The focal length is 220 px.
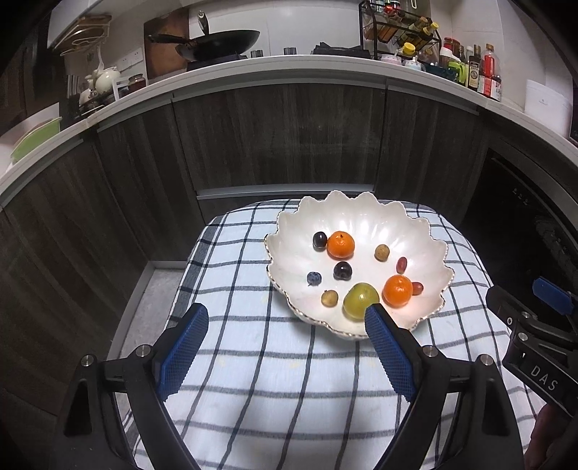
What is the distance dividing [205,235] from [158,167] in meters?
0.40

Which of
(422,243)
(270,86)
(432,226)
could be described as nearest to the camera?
(422,243)

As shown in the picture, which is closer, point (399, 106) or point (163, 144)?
point (399, 106)

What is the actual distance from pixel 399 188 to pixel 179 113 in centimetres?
72.2

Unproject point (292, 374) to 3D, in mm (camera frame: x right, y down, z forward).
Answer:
(8, 156, 240)

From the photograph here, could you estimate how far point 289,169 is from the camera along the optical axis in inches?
24.96

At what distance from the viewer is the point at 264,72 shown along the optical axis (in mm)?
427

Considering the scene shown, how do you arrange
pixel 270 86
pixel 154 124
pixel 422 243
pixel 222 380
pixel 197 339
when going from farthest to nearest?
pixel 154 124
pixel 270 86
pixel 422 243
pixel 222 380
pixel 197 339

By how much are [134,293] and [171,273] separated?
0.736 feet

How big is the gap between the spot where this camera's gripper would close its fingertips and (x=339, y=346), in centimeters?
17.8

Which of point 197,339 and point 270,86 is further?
point 270,86

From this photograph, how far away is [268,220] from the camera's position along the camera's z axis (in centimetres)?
45.8

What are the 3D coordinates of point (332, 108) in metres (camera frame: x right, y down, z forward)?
(0.122, -0.363, 0.497)

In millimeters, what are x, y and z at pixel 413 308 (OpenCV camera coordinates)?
(182, 88, 271)

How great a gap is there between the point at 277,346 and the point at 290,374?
4.2cm

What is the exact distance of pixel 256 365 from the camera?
0.25m

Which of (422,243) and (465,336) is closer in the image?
(465,336)

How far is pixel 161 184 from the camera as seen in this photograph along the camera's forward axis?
66.2cm

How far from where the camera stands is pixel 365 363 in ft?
0.79

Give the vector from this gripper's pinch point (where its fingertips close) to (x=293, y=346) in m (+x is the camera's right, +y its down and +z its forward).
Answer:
(0.010, 0.095, 0.138)

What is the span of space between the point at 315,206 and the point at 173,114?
0.50 m

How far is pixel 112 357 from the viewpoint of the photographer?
1.950ft

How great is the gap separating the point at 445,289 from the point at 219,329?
31.6 centimetres

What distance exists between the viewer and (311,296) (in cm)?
31.3

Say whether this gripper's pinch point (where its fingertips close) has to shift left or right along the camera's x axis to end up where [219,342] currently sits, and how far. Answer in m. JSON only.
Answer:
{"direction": "left", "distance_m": 0.090}

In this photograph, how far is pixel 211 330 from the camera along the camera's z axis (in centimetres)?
28.5

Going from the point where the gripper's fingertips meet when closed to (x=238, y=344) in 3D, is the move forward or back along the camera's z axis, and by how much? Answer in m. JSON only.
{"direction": "forward", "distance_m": 0.141}
